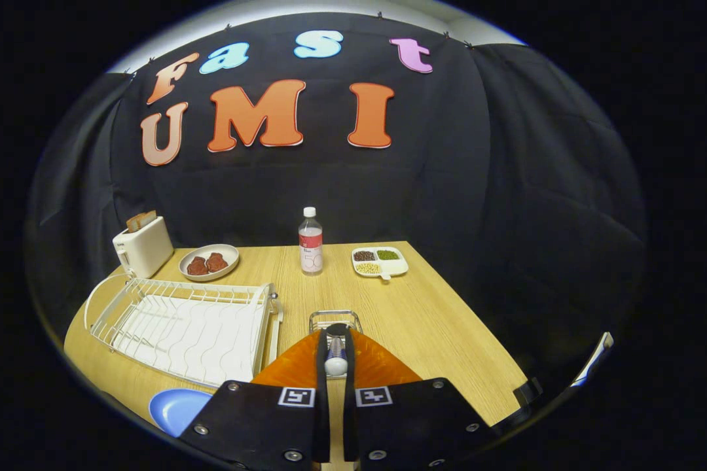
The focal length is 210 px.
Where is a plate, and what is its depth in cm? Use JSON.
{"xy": [227, 250], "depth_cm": 61.5}
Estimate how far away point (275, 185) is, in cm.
67.3
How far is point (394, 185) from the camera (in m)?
0.70
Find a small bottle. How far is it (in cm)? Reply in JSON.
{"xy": [309, 229], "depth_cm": 49.0}
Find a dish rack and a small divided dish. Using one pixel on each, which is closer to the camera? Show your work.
Dish rack: at (186, 328), depth ≈ 32.5 cm
Small divided dish: at (378, 267), depth ≈ 55.2 cm
Compare the depths: 32.5 < 55.2
Answer: dish rack
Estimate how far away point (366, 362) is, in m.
0.10
